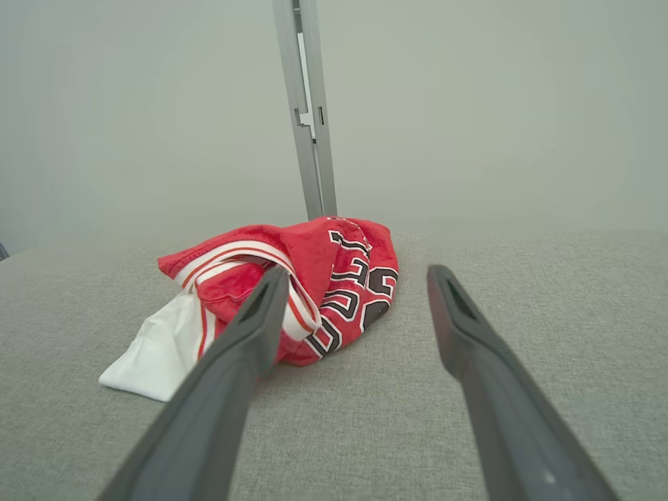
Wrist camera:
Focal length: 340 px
For this image, determine the depth of the spot at pixel (82, 33). [inches]
Roughly 28.3 in.
Is the spot at pixel (549, 358) nearer the camera than the spot at pixel (403, 79) is? Yes or no?
Yes
Looking at this photo, what's the depth of the spot at pixel (298, 115), in inches?
I'd say 28.9 in.
Work out how far the spot at pixel (69, 184) is from the camera's viewpoint. [inches]
Around 35.7 in.
Guess how far the spot at pixel (151, 244) is from the lens. [inches]
The camera is 20.0 in from the spot at pixel (151, 244).
If I'm looking through this camera, how far away is the spot at pixel (56, 336), in inches?
Roughly 13.1 in from the viewpoint.
How far are the spot at pixel (403, 79) and the spot at pixel (82, 33) from each other, in inches?
About 27.1 in.
